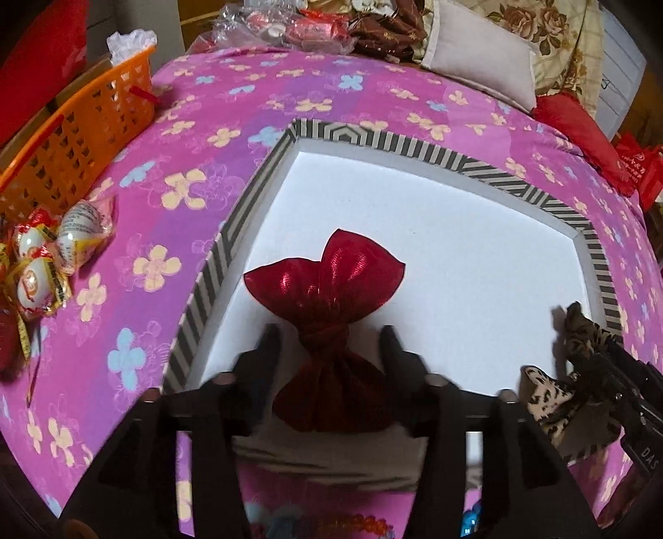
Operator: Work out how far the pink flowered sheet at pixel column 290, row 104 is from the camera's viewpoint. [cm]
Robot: 27.3 cm
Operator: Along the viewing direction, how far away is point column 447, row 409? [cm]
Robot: 6.2 cm
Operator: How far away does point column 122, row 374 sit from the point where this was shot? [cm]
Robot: 11.9 cm
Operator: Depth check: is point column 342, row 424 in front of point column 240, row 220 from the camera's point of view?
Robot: yep
